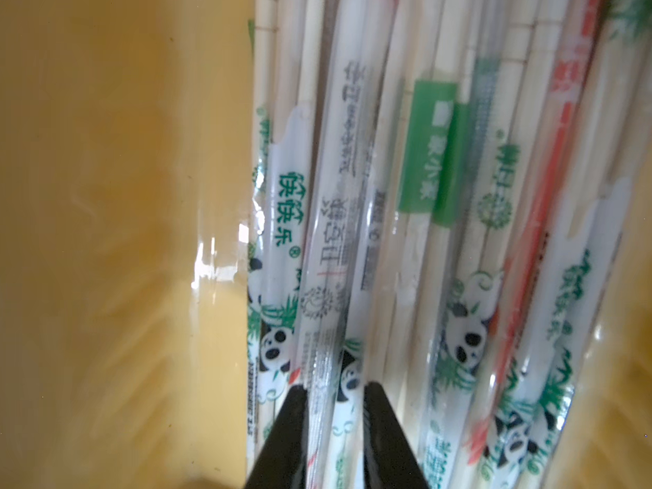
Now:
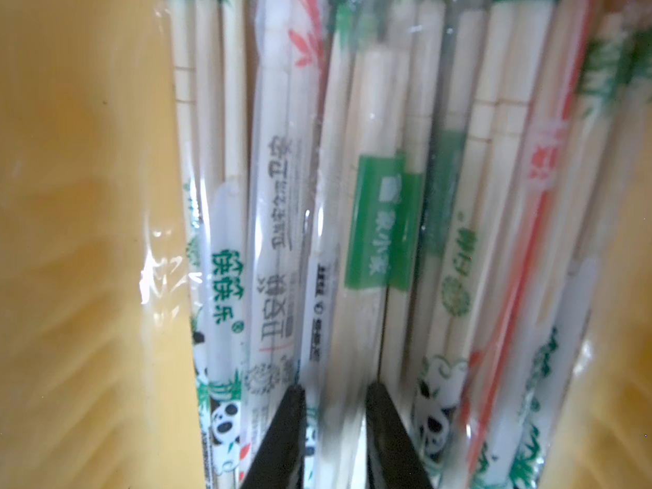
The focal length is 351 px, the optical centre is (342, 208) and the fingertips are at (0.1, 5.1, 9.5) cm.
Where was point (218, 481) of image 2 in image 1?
[260, 412]
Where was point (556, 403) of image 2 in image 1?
[587, 326]
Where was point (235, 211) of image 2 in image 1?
[304, 134]
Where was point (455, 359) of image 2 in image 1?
[495, 270]
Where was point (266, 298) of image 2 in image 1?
[328, 221]
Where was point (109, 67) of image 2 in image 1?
[179, 6]
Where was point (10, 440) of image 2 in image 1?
[69, 361]
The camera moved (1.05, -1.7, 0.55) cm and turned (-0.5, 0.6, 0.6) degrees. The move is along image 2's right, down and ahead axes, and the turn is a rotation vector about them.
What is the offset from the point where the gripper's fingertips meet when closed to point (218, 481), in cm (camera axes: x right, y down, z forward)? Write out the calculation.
In image 1: (260, 412)
Lens distortion: small
With the camera's turn undone = (260, 412) rotated by (0.5, -0.6, -0.6) degrees = (259, 409)
Disparity in y = 409 - 481 = -72 px
Pixels from centre = 409 - 208 = 201 px
Depth = (focal length × move down - pixels from centre × move ahead) / disparity = (351 × (-1.7) - 201 × 0.55) / (-72) = (-596.7 - 110.55) / (-72) = -707.25 / (-72) = 9.8 cm
Right of the camera ≈ -3.5 cm
Down from the camera ≈ 7.2 cm
From the fingertips = (right, down, depth) - fingertips = (-3.5, 7.2, 9.8) - (0.1, 5.1, 9.5) = (-3.6, 2.1, 0.3) cm
Between the fingers? no
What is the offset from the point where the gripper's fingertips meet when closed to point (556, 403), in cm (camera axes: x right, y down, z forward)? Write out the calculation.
In image 1: (587, 326)
Lens distortion: small
With the camera's turn undone = (587, 326) rotated by (0.5, -0.6, -0.6) degrees = (582, 319)
Disparity in y = 319 - 403 = -84 px
Pixels from centre = 319 - 208 = 111 px
Depth = (focal length × move down - pixels from centre × move ahead) / disparity = (351 × (-1.7) - 111 × 0.55) / (-84) = (-596.7 - 61.05) / (-84) = -657.75 / (-84) = 7.8 cm
Right of the camera ≈ 4.8 cm
Down from the camera ≈ 4.1 cm
From the fingertips = (right, down, depth) - fingertips = (4.8, 4.1, 7.8) - (0.1, 5.1, 9.5) = (4.7, -1.0, -1.7) cm
Between the fingers? maybe
